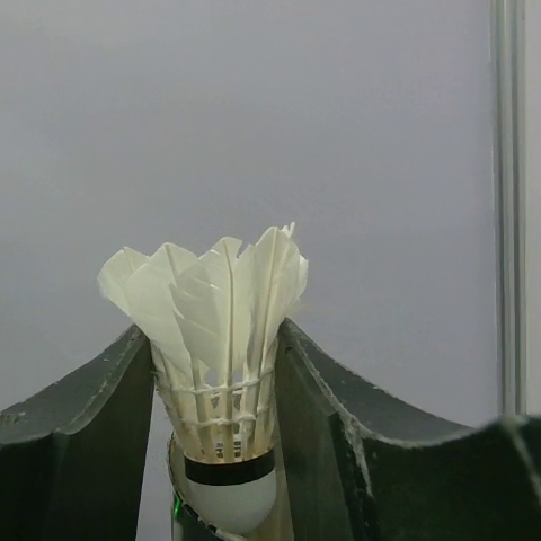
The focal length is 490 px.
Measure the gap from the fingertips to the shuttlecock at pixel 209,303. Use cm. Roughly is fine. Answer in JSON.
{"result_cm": 2}

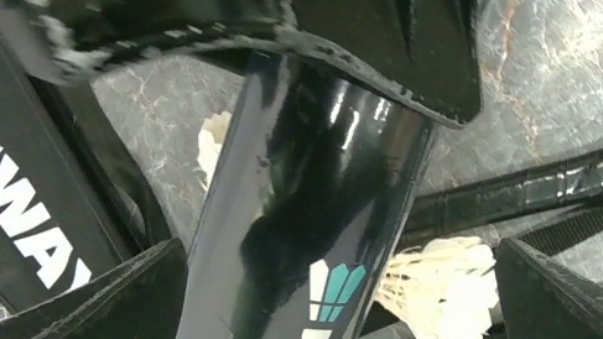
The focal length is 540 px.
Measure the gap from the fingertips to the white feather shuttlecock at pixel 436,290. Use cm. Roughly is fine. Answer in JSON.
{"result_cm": 14}

